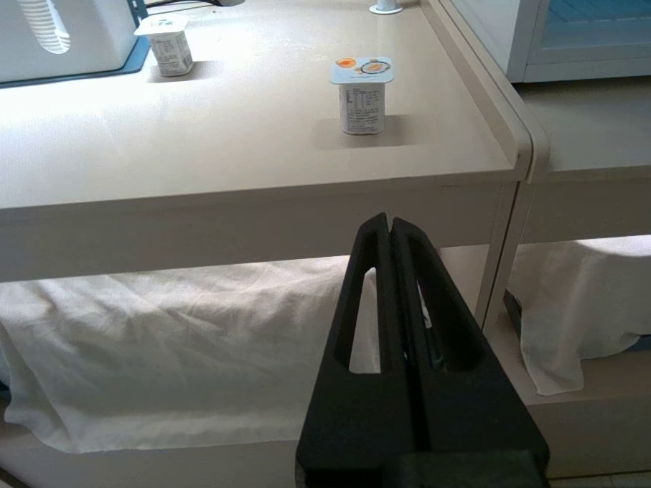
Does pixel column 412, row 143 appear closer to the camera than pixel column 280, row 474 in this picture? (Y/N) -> Y.
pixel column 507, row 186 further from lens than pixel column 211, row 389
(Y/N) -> N.
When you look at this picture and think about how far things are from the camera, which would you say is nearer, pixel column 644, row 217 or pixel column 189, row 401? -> Pixel column 644, row 217.
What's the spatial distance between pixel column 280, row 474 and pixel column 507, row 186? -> About 72.4 centimetres.
